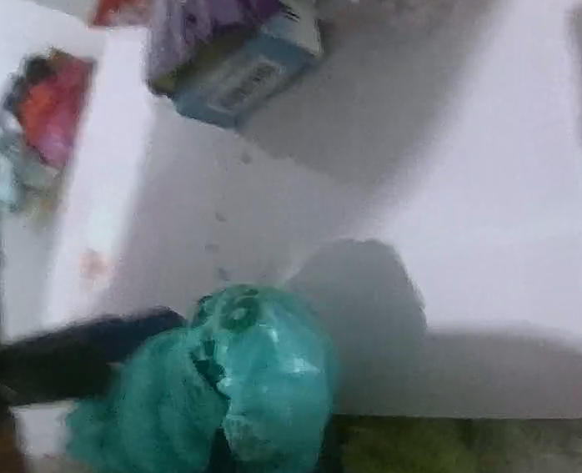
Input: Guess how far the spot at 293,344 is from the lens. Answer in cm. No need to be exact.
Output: 12 centimeters
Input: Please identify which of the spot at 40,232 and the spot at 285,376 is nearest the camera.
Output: the spot at 285,376
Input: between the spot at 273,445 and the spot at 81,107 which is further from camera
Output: the spot at 81,107
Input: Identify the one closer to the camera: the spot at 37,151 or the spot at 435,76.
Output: the spot at 435,76
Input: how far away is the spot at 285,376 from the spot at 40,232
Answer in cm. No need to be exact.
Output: 162 centimeters
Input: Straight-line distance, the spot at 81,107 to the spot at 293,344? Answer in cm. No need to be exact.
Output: 139 centimeters
